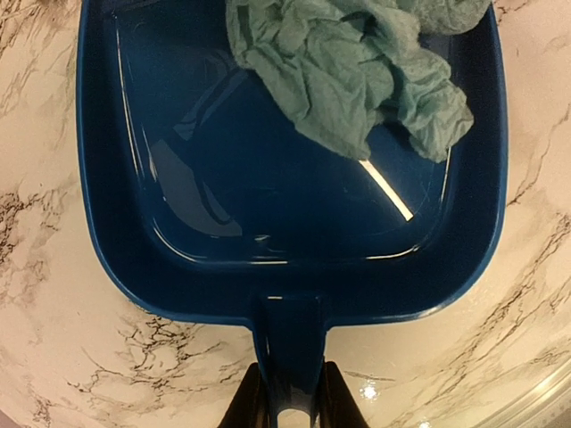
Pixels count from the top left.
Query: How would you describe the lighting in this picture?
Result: Warm and dim, with some glare
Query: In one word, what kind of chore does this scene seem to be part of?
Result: Cleaning
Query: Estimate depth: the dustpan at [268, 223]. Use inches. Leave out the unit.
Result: 3.7
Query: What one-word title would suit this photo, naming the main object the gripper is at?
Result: Dustpan
